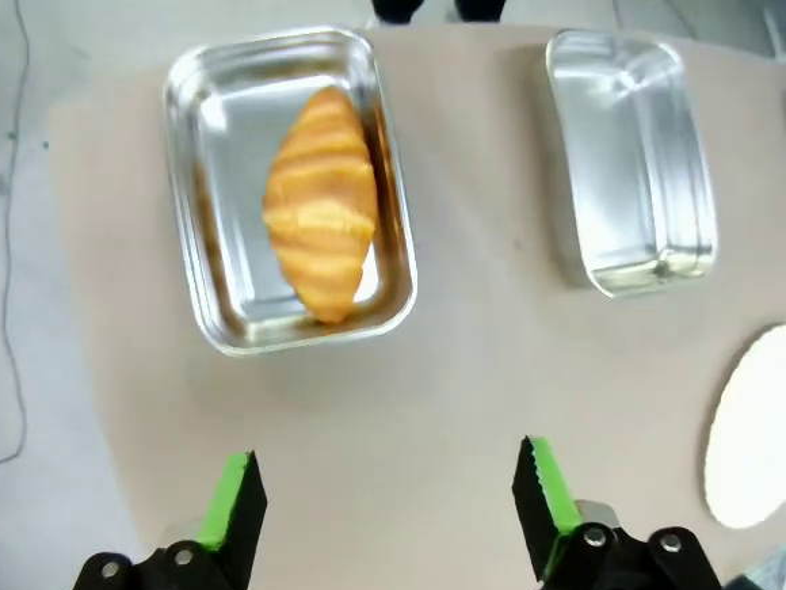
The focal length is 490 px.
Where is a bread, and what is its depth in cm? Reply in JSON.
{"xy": [319, 204], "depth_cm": 27.0}
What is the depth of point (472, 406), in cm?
34.9
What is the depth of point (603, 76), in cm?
31.7
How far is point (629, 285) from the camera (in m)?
0.310
